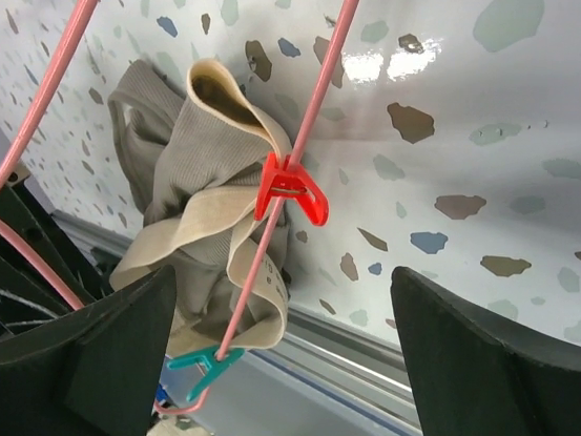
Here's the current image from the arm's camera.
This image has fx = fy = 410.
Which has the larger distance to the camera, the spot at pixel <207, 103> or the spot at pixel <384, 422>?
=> Of the spot at pixel <207, 103> and the spot at pixel <384, 422>, the one with the larger depth is the spot at pixel <384, 422>.
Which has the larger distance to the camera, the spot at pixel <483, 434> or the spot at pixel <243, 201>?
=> Of the spot at pixel <483, 434> and the spot at pixel <243, 201>, the one with the larger depth is the spot at pixel <243, 201>.
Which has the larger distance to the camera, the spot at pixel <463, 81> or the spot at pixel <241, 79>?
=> Of the spot at pixel <463, 81> and the spot at pixel <241, 79>, the one with the larger depth is the spot at pixel <241, 79>.
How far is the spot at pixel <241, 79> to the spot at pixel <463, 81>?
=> distance from the spot at pixel <241, 79> to the spot at pixel <463, 81> is roughly 11.0 cm
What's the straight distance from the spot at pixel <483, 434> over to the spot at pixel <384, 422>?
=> Taking depth into account, the spot at pixel <483, 434> and the spot at pixel <384, 422> are 26.5 cm apart.
